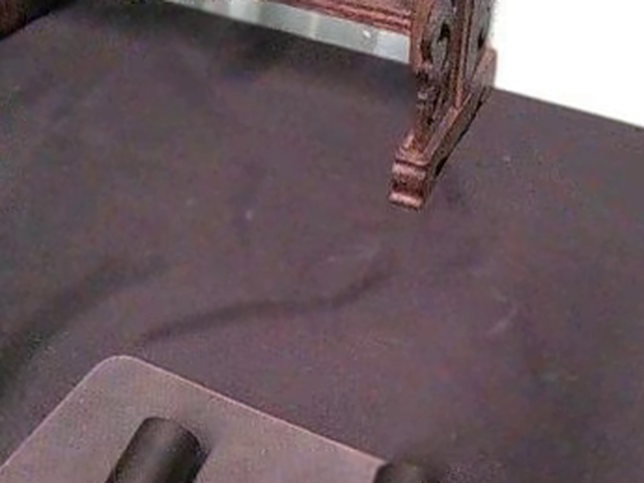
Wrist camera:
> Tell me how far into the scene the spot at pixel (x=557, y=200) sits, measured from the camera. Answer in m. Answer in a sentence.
The depth is 0.300 m.
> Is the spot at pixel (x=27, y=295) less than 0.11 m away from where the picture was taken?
no
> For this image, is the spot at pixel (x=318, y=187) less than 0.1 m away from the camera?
no
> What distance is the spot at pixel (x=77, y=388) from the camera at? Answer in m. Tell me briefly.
Estimated at 0.244 m.
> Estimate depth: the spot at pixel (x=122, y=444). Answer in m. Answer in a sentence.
It's about 0.228 m away.
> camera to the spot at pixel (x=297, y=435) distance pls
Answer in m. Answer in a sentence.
That's 0.226 m.
